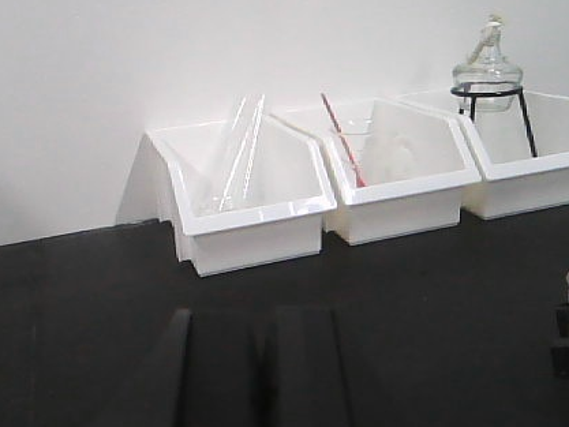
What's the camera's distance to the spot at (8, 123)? In camera coordinates, the spot at (8, 123) has a depth of 747 mm.
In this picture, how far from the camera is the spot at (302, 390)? The spot at (302, 390) sits 91 mm from the camera.
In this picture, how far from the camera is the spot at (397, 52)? The camera depth at the spot at (397, 52) is 880 mm.
